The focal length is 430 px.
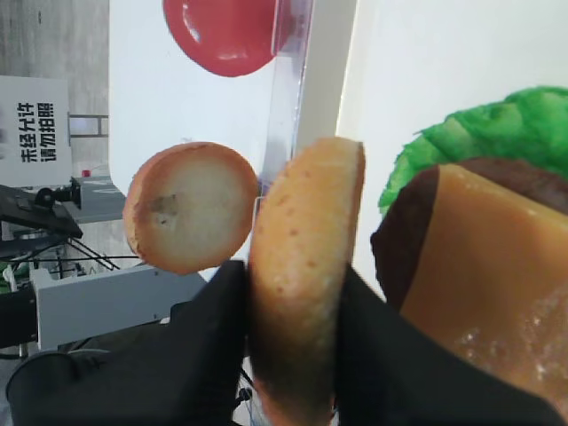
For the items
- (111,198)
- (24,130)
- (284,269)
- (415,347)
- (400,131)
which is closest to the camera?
(415,347)

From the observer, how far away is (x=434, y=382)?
0.063m

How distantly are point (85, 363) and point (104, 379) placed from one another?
398 millimetres

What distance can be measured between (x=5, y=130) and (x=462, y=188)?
2704 millimetres

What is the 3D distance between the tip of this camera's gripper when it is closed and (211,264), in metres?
0.201

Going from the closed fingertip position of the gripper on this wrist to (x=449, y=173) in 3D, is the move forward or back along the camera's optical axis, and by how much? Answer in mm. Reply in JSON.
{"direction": "forward", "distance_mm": 23}

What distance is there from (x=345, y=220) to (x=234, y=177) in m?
0.209

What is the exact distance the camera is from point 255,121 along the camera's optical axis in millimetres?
340

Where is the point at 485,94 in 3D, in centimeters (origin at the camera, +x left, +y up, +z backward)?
(-8.6, 4.5, -19.0)

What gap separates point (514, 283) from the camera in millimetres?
132

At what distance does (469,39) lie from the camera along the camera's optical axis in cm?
19.3

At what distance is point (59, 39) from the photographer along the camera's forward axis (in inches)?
177.63

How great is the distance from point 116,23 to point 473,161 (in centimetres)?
55.5

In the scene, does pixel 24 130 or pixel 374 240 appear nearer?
pixel 374 240

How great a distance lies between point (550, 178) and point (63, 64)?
5172 millimetres

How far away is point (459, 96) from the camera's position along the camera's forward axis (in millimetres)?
199

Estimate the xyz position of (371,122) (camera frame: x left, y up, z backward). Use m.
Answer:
(-0.047, 0.043, -0.243)

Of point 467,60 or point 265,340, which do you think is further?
point 467,60

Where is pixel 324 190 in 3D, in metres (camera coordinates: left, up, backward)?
(-0.010, 0.002, -0.109)

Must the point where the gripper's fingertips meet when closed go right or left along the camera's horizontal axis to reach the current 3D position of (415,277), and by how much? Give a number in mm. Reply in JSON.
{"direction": "right", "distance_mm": 49}

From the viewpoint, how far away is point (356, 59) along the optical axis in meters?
0.247

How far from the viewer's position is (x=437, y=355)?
7.3cm

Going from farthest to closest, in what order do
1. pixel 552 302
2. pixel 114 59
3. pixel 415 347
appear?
pixel 114 59 → pixel 552 302 → pixel 415 347

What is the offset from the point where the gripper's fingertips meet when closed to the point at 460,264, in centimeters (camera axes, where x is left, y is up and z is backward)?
(-5.9, 0.3, -2.4)

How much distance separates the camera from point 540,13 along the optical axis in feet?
0.556

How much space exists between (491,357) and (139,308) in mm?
941

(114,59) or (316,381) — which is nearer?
(316,381)
